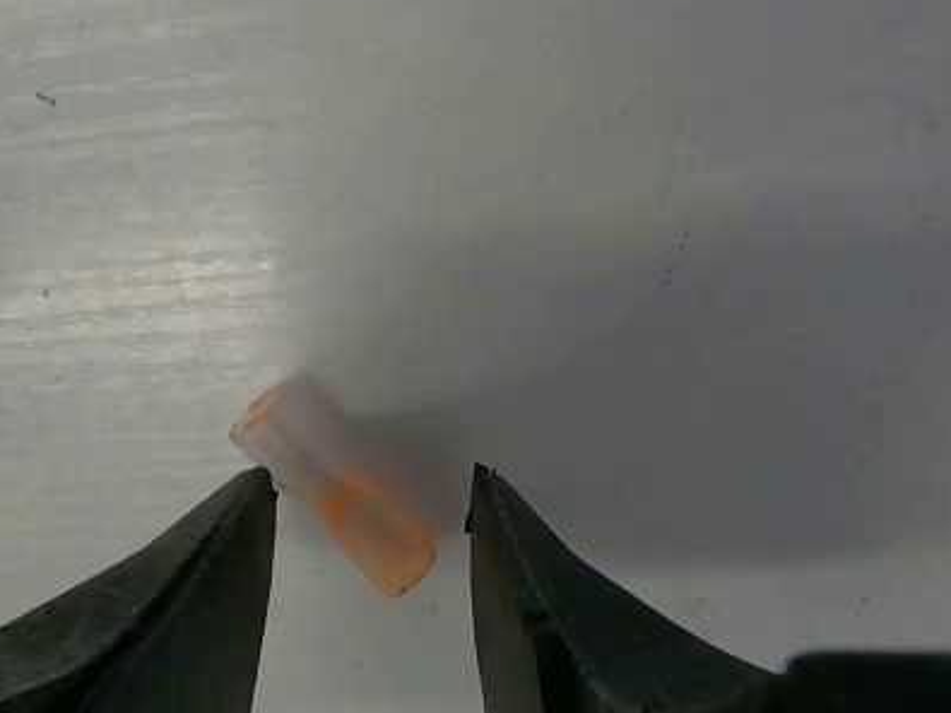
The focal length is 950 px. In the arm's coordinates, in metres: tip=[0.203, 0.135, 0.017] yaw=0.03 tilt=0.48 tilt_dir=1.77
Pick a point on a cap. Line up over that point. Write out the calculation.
Cap: at (333, 485)
Where the gripper would land: (376, 465)
Error right in the picture ~ -0.008 m
Error up in the picture ~ -0.004 m
Picture right, in the arm's axes = (cos(yaw), sin(yaw)) = (cos(0.03), sin(0.03)) = (1.000, 0.030)
Picture up, in the arm's axes = (-sin(yaw), cos(yaw)) = (-0.030, 1.000)
Move = error right * picture right + error up * picture up = -0.008 * (1.000, 0.030) + (-0.004) * (-0.030, 1.000) = (-0.008, -0.004) m
Goal = tip + move = (0.203, 0.135) + (-0.008, -0.004) = (0.195, 0.131) m
Distance to move = sqrt((-0.008)**2 + (-0.004)**2) = 0.009 m
Already lined up (within 0.02 m)? 0.009 < 0.02, so yes
